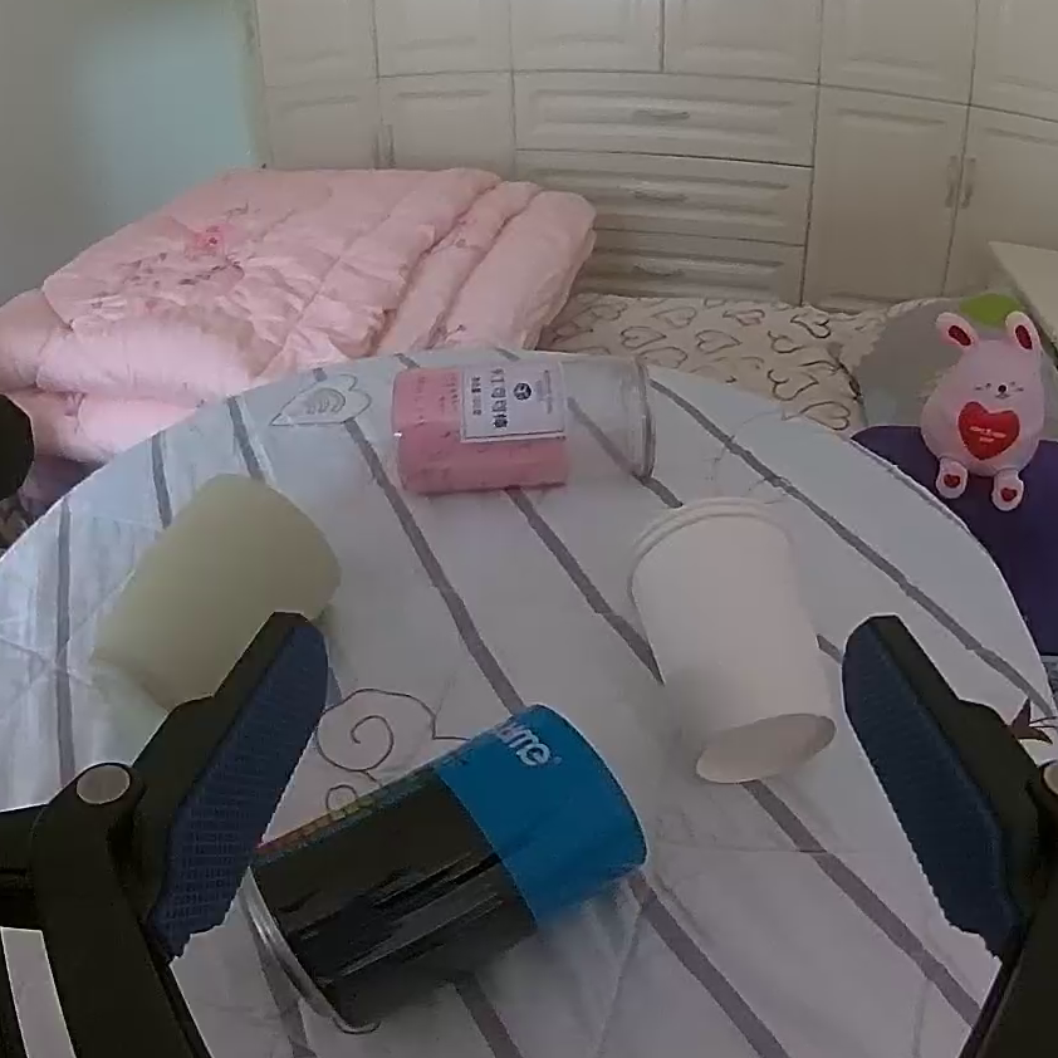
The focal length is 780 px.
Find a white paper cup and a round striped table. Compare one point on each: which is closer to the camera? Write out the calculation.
White paper cup: pixel (734, 638), depth ≈ 25.5 cm
Round striped table: pixel (723, 945), depth ≈ 20.3 cm
Compare the depths: 20.3 < 25.5
Closer to the camera: round striped table
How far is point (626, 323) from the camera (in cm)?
155.4
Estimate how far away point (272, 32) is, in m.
1.911
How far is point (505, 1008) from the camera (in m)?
0.186
